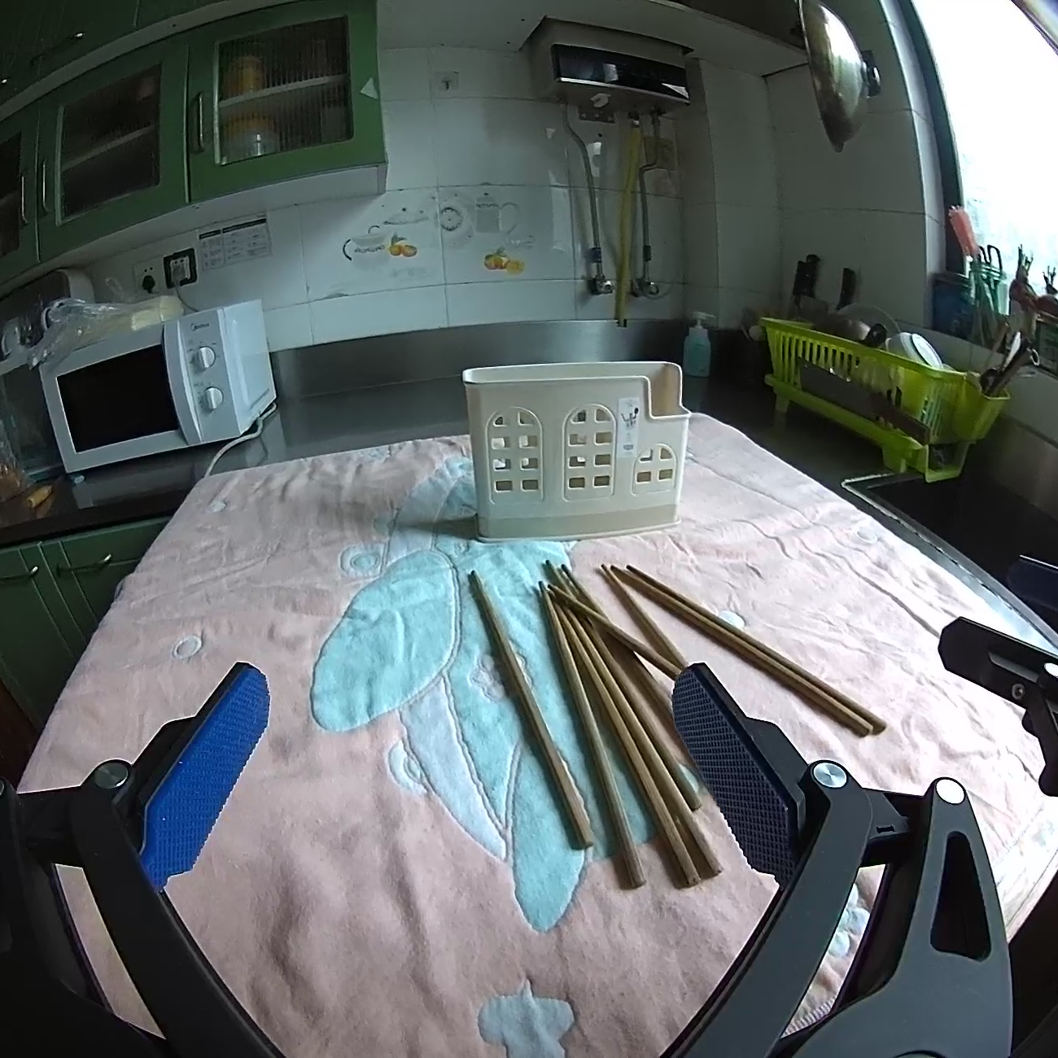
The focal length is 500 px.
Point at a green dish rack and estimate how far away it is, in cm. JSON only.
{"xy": [889, 373], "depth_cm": 54.1}
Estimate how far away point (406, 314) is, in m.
1.12
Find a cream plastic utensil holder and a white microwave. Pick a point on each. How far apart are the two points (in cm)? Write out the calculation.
Cream plastic utensil holder: pixel (577, 449), depth ≈ 40.2 cm
White microwave: pixel (188, 380), depth ≈ 75.5 cm
Difference across the image ≈ 61.5 cm
Depth difference = 75.5 - 40.2 = 35.3 cm
Straight-line distance = √(difference across the image² + depth difference²) = √(61.5² + 35.3²) = 70.9 cm
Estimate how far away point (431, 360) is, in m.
1.17
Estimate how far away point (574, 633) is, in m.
0.33
